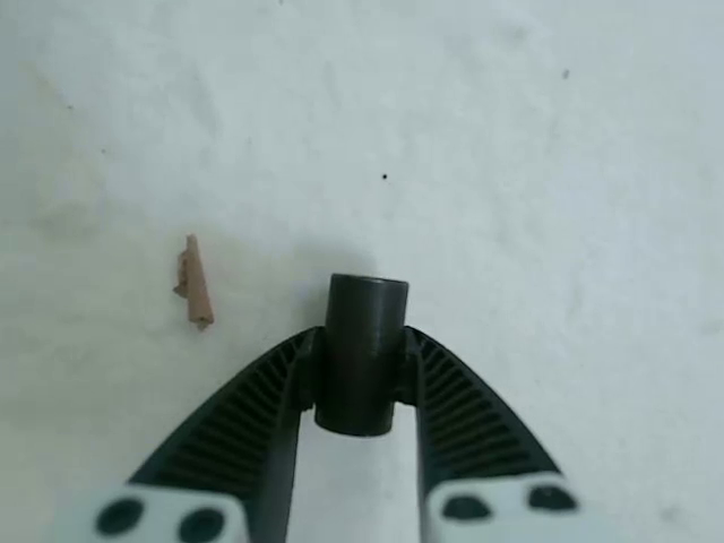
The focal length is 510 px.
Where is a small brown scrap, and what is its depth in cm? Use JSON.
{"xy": [195, 284], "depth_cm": 12.1}
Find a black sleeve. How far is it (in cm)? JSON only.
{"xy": [362, 328], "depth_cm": 11.4}
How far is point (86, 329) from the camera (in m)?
0.122
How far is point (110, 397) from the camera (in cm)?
12.5
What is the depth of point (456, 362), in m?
0.110
